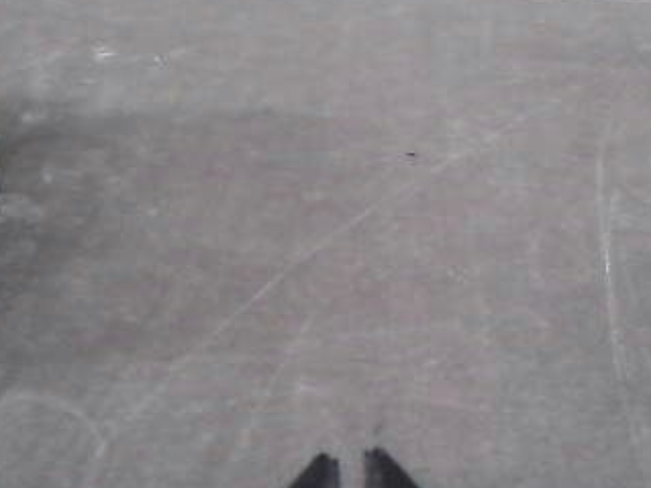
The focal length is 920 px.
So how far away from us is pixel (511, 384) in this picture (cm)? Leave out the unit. 31.6
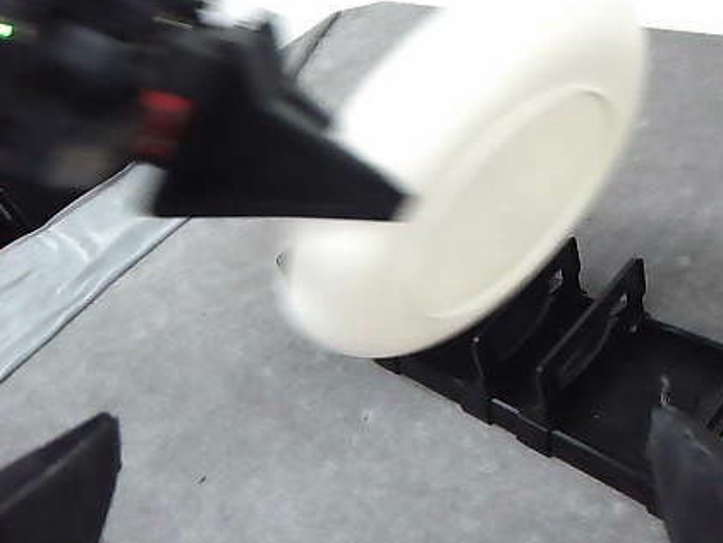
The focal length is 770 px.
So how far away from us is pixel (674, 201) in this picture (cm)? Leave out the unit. 60.7
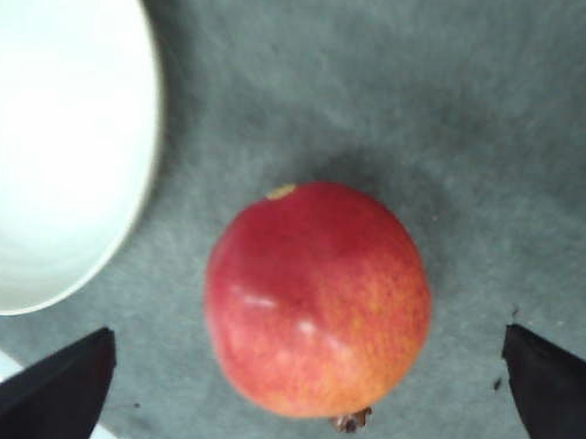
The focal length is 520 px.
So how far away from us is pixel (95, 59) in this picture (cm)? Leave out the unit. 24.9
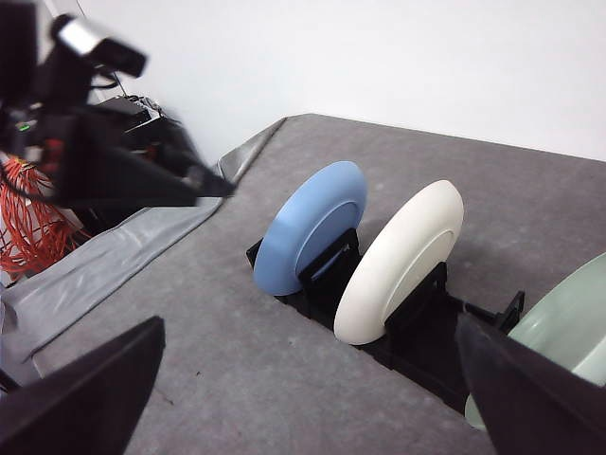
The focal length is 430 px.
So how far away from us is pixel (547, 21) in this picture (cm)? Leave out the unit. 61.8
